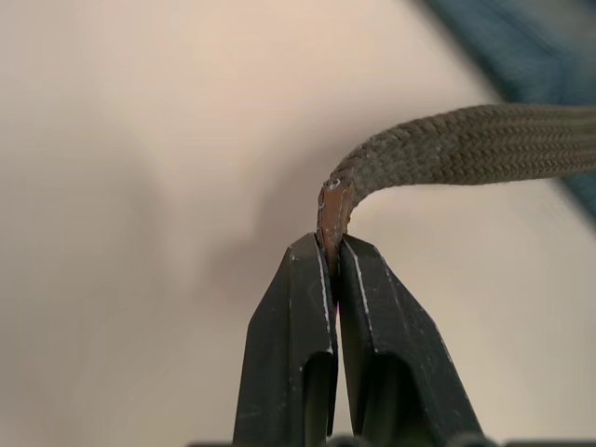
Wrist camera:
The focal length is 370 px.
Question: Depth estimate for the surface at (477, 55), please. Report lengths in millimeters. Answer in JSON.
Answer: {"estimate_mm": 200}

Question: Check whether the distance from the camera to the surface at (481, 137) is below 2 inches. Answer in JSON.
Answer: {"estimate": false}

